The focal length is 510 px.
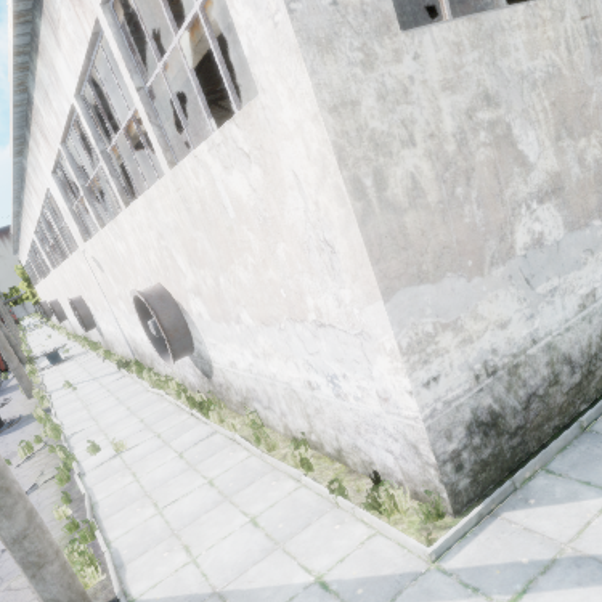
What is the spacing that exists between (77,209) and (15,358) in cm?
931

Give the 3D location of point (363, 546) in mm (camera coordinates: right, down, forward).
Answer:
(792, 3097, 6163)

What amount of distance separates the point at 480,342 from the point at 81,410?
16.2 metres

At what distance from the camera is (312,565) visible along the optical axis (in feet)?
20.2

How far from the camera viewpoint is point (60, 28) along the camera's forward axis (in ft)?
36.2

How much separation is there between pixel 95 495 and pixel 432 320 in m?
8.58

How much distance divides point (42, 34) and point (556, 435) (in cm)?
1331

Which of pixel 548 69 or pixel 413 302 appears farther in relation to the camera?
pixel 548 69

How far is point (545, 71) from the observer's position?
6771mm

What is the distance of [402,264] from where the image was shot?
18.5 ft

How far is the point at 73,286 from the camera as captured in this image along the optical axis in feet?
98.7

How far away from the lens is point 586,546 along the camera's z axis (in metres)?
4.96

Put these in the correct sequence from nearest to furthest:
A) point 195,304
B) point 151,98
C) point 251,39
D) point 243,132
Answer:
point 251,39
point 243,132
point 151,98
point 195,304

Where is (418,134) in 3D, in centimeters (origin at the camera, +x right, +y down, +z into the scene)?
(128, -179, 576)

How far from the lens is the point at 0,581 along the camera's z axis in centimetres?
862

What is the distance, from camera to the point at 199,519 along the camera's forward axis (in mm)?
8217

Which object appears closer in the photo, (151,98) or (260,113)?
(260,113)

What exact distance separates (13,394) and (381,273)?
1084 inches

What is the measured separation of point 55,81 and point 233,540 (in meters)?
11.7

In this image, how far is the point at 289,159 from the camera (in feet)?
19.5

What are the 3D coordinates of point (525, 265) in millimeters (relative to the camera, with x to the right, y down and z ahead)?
(2911, -434, 6633)

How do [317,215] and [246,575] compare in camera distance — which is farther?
[246,575]

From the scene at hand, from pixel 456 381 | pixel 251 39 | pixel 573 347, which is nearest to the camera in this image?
pixel 251 39
